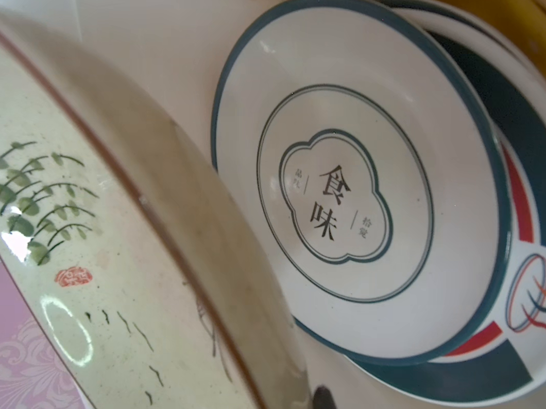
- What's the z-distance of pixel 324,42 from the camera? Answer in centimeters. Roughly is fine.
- 15 centimeters, roughly.
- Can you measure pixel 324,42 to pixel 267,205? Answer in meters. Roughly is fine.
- roughly 0.11 meters
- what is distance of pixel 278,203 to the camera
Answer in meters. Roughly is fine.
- I'd say 0.23 meters.
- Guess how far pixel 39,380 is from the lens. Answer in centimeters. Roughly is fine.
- Around 47 centimeters.
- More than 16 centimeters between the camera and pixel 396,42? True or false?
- false
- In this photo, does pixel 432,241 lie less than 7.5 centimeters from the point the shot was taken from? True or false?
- false
